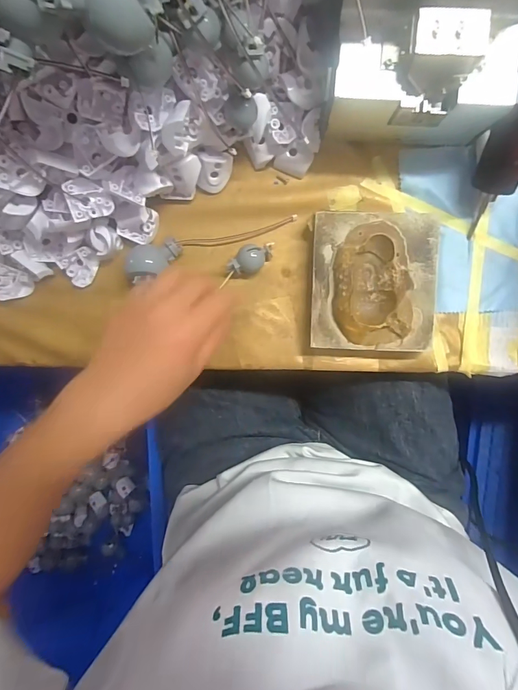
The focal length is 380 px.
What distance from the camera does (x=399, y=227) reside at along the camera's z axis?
30.9 centimetres

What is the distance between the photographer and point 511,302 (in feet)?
1.09

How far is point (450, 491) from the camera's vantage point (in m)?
0.43

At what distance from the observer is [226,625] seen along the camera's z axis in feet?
0.75

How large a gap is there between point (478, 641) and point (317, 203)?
1.035 feet

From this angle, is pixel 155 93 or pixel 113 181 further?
pixel 113 181

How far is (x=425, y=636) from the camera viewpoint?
22.0 centimetres

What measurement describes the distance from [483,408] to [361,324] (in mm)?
554

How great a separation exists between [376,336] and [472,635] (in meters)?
0.20

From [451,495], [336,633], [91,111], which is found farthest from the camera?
[451,495]

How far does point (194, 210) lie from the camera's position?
1.102ft

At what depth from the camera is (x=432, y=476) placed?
41.3 cm

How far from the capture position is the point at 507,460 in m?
0.75

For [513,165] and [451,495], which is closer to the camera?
[513,165]

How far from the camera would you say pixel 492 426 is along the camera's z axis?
73.4 cm

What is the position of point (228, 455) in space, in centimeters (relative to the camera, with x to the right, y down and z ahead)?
(-3.6, 12.8, 47.0)

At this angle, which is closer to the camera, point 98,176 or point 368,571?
point 368,571

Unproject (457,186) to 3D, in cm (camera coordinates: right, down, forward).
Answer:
(17.3, -14.0, 32.2)

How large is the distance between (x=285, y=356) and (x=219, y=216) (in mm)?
141

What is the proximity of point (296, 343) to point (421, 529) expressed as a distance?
18.1 centimetres

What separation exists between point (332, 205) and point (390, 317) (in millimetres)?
111

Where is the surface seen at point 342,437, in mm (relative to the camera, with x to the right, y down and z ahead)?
(95, 101, 442)

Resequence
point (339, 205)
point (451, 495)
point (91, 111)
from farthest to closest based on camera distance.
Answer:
1. point (451, 495)
2. point (339, 205)
3. point (91, 111)
